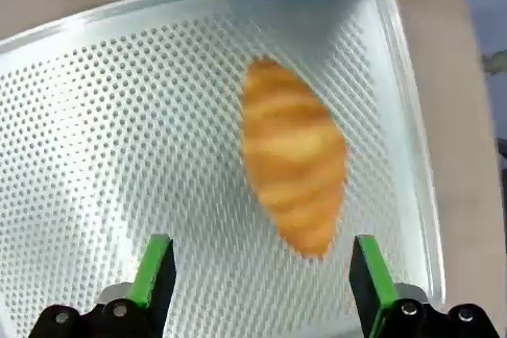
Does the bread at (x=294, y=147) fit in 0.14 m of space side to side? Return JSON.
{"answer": true}
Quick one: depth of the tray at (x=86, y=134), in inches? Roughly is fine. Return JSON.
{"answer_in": 10}
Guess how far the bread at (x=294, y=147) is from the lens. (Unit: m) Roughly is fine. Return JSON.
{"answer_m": 0.23}
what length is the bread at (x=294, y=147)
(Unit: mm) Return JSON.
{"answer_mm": 121}
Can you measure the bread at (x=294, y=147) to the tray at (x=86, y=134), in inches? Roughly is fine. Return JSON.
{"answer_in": 6}
